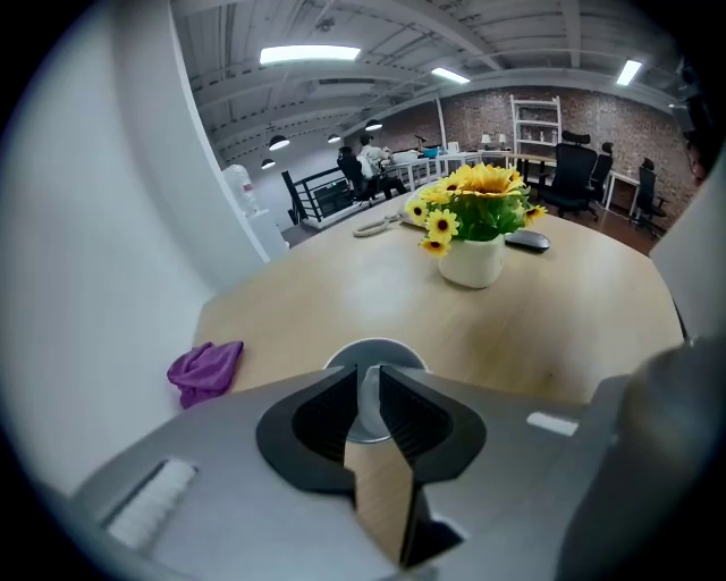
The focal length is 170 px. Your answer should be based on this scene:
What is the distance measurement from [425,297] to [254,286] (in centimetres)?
46.0

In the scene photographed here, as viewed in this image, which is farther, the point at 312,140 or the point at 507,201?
the point at 312,140

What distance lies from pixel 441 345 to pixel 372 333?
0.303ft

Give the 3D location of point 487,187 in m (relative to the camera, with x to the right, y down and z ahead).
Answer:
(0.160, -0.130, 0.179)

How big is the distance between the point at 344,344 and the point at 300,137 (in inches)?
256.27

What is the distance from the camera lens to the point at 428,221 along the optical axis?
18.8cm

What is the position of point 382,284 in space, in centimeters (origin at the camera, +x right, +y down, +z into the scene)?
(3.2, -0.4, 30.9)

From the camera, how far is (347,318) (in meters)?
0.266

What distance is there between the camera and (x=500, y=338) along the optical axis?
0.172m

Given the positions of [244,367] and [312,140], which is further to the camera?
[312,140]

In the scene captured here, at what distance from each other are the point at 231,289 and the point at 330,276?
0.382 meters

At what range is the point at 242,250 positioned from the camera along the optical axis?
72.1 centimetres

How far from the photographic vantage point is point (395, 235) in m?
0.453

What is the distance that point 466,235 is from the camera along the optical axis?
0.692 feet

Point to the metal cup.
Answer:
(397, 352)

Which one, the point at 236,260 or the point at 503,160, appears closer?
the point at 236,260

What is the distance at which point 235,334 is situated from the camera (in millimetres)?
304

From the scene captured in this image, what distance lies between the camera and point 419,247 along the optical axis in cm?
37.6
